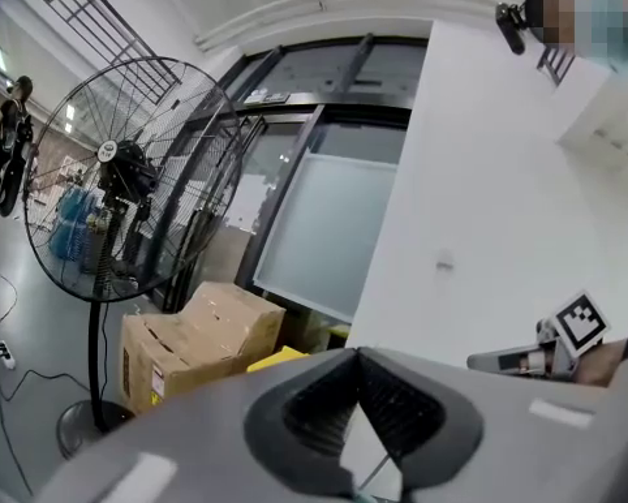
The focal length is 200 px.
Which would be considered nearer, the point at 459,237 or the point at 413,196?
the point at 459,237

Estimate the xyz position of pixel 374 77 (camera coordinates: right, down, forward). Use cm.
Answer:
(63.8, -211.5, 183.0)

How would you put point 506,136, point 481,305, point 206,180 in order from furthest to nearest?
point 206,180, point 506,136, point 481,305

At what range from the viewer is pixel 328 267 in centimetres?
137.3

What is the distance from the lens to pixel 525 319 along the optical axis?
613 mm

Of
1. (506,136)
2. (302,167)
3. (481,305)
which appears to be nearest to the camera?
(481,305)

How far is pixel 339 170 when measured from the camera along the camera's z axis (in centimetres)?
152.6

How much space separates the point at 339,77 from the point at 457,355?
2725 millimetres

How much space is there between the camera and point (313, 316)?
1.596 m

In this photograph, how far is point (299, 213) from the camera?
61.34 inches

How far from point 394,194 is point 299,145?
3.451 feet

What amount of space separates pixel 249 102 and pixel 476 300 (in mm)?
2825

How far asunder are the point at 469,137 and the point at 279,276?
5.435 ft

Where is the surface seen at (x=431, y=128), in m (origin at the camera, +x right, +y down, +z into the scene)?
(0.728, -0.812, 0.997)

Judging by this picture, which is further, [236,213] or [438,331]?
[236,213]

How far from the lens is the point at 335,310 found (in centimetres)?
129.7

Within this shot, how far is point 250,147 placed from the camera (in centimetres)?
194.1

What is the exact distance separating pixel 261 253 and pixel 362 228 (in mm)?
805

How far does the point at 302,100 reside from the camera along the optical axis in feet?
5.720

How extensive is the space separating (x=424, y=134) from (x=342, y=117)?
0.995m

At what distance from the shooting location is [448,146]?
0.937 meters

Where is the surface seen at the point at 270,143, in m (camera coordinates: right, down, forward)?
(-0.465, -1.077, 1.858)

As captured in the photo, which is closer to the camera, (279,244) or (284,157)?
(279,244)
